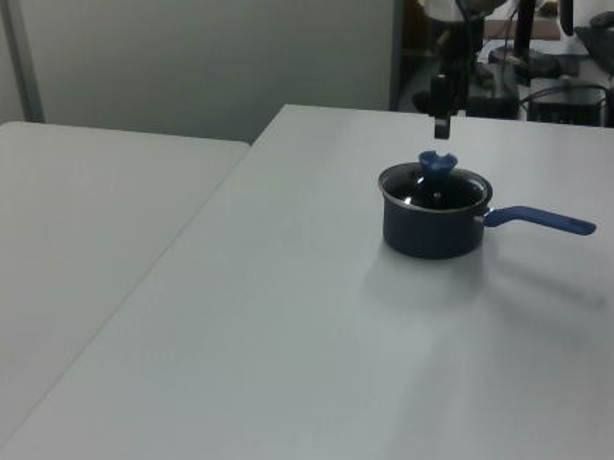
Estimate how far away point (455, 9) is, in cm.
113.0
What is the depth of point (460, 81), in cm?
120.9
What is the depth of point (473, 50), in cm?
117.7
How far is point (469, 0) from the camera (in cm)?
101.6
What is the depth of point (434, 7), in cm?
114.5
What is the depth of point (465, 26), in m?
1.170
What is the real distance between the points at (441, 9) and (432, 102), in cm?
12.2
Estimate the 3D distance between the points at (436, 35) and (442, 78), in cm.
5.7
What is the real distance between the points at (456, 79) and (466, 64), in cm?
3.6
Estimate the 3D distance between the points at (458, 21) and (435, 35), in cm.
4.2
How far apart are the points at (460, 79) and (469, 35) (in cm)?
6.6
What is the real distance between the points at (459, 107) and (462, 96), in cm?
1.9
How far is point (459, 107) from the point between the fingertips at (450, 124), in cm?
4.4
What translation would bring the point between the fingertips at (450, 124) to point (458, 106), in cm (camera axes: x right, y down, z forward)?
1.7, -3.4, 2.4
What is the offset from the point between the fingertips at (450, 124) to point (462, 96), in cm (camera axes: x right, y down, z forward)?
2.0, -4.5, 1.0
